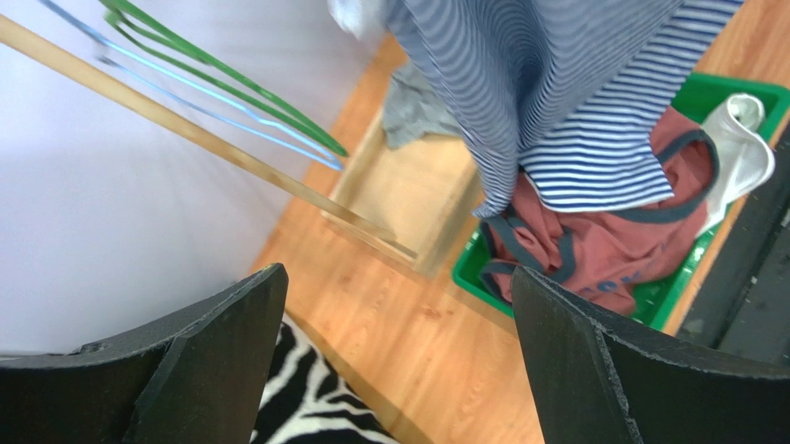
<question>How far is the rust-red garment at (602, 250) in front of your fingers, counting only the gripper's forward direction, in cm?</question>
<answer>16.2</answer>
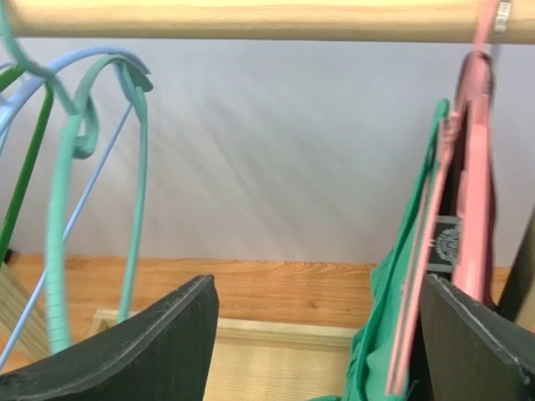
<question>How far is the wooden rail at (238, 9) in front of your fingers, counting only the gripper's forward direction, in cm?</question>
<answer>16.7</answer>
